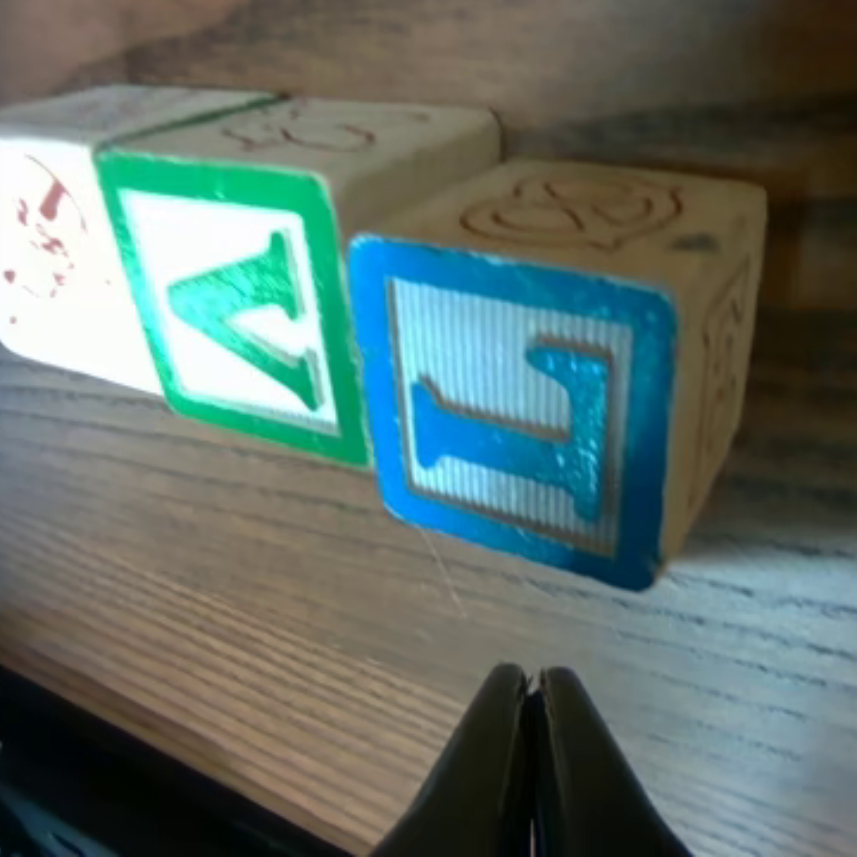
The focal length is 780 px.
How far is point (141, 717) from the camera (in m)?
0.229
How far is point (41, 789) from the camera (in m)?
0.224
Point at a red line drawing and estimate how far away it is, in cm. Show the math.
Location: (560, 210)
Edge pixels: (465, 213), (682, 213)
Span in the image = 682 - 465 = 217 px
True span: about 1.9 cm
Depth = focal length * true span / span in the image = 780 * 1.9 / 217 = 6.8 cm
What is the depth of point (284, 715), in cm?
18.4
